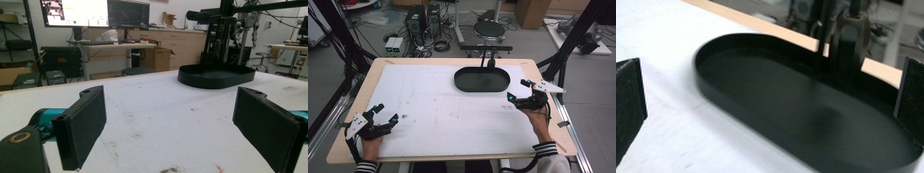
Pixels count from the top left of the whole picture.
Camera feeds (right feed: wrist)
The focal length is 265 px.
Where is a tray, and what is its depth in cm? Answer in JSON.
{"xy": [739, 62], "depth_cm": 41.3}
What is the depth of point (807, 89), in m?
0.362
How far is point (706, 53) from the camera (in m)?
0.410
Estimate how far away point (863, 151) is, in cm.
27.7
